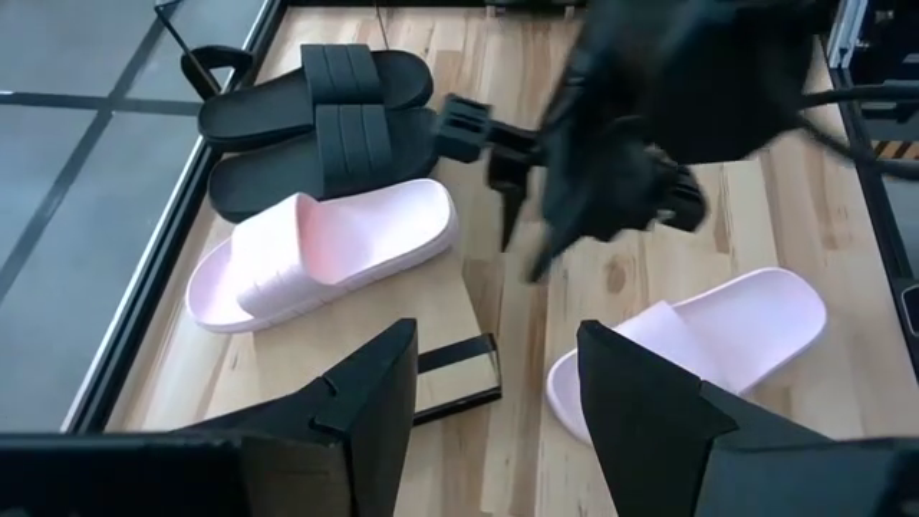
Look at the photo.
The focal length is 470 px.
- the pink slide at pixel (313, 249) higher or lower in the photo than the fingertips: higher
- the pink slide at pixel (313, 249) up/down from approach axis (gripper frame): down 3 in
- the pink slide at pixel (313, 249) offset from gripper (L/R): left 6 in
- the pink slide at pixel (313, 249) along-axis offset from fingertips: 12 in
